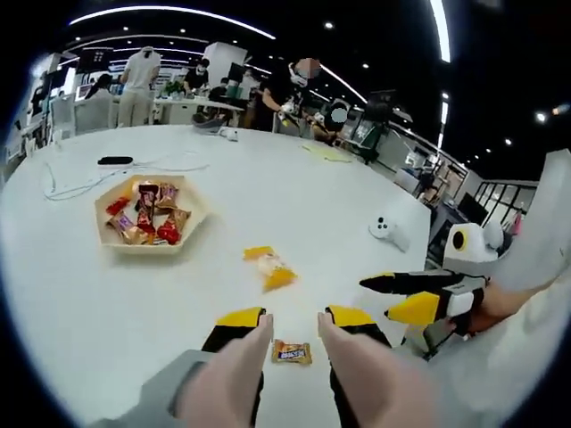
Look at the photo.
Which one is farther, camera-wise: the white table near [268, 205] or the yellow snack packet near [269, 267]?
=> The white table.
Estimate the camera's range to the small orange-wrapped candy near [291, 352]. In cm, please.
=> Around 16.5 cm.
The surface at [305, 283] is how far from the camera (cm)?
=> Around 26.4 cm.
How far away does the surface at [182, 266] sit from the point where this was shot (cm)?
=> Around 21.1 cm.
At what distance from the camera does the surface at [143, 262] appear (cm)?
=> Around 18.5 cm.
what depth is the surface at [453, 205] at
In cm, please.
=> Around 239.5 cm.
